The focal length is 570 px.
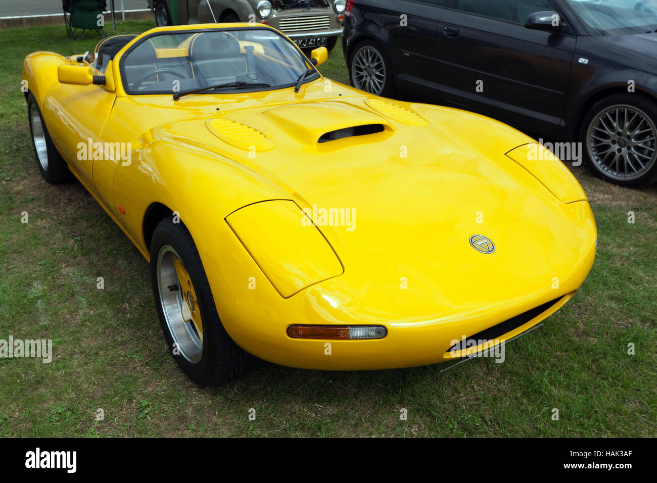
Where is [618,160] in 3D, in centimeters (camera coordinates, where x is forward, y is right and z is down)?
(471, 238, -66)

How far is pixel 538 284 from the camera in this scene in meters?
2.19

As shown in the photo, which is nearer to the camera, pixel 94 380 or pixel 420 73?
pixel 94 380

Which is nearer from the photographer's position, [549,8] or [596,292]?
[596,292]

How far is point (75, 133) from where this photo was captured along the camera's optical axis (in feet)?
11.7

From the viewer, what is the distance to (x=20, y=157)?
5336mm

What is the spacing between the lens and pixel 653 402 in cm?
247

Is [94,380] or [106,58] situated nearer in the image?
[94,380]

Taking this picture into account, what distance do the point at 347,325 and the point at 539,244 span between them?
3.04 ft

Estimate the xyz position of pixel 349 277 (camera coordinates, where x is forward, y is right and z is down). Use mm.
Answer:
(2047, 77, 129)

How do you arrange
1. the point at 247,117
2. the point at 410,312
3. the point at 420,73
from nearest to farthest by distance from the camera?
the point at 410,312
the point at 247,117
the point at 420,73

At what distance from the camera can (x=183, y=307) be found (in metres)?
2.70

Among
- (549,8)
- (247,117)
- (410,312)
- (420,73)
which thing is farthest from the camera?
(420,73)

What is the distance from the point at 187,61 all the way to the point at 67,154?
1088 mm

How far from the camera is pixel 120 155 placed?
2.98 metres

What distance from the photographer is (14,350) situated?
282 centimetres

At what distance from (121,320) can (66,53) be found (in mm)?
8545

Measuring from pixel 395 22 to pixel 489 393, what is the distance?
4.75 meters

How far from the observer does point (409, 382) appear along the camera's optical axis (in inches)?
102

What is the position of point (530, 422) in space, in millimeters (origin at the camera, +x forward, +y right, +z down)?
(2363, 830, 745)

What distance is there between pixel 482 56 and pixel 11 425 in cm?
482

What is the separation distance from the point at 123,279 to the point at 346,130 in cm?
163

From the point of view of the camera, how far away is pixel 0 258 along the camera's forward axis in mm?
3672
